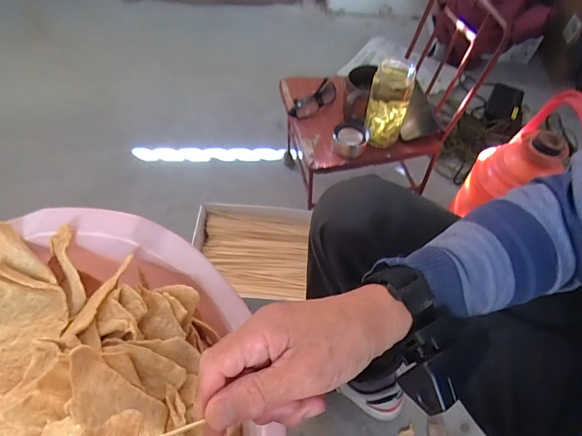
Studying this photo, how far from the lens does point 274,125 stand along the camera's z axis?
109.9cm

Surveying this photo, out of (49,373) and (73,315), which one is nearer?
(49,373)

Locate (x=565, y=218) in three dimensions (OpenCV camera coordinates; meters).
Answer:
(0.227, 0.000, 0.326)

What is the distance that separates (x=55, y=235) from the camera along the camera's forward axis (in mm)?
355

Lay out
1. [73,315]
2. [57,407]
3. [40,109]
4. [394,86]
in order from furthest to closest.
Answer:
[40,109]
[394,86]
[73,315]
[57,407]

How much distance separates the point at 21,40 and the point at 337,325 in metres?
1.52

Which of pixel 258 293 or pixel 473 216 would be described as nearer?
pixel 473 216

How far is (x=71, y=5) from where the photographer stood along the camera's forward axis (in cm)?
126.4

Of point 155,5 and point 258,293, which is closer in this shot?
point 258,293

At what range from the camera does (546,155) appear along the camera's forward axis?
61.3 cm

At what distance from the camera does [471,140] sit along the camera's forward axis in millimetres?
1130

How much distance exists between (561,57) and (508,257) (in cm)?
144.9

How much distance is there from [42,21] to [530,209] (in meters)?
1.51

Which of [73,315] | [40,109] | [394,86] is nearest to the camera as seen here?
[73,315]

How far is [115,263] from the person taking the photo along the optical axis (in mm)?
394

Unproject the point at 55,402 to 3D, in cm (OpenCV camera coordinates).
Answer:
(-15.9, 12.4, 26.5)

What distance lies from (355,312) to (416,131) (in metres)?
0.62

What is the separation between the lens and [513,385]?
354 millimetres

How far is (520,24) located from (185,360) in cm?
153.9

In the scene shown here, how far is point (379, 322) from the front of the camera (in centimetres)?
25.5

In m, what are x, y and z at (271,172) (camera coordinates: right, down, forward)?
(-0.052, -0.123, 1.058)

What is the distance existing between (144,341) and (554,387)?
354 mm

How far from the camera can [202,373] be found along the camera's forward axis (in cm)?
23.5
